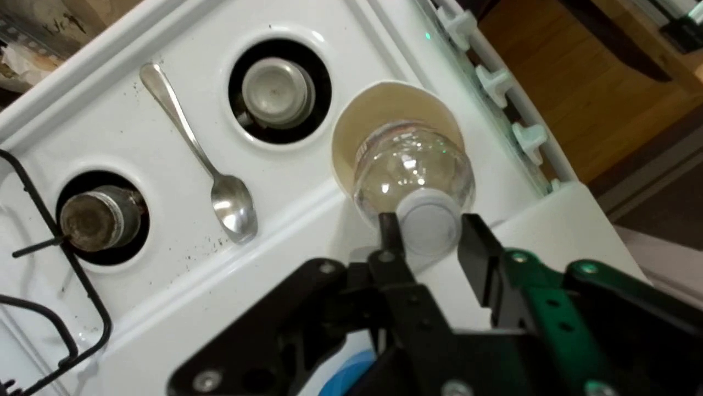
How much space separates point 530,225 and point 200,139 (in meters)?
0.32

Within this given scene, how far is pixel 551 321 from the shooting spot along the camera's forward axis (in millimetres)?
91

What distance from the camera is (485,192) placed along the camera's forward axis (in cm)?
36.5

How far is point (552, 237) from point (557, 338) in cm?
29.6

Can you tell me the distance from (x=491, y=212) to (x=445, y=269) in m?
0.07

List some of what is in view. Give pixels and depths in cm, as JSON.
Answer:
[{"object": "spoon", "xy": [224, 190], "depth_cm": 38.8}]

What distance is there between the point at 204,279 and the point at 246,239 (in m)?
0.06

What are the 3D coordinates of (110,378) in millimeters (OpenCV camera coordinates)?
(-251, 184, 415)

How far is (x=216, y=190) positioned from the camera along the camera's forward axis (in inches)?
15.35

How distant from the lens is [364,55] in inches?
14.96

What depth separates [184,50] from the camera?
39.2cm

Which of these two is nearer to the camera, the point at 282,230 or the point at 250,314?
the point at 250,314

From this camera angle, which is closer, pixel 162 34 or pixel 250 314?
pixel 250 314

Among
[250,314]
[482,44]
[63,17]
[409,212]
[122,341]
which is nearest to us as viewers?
[250,314]

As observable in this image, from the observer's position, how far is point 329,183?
394mm

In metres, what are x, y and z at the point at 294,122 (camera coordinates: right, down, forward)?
(-0.058, -0.075, 0.391)

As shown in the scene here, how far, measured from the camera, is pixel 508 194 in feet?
1.19

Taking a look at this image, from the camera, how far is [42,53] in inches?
22.32
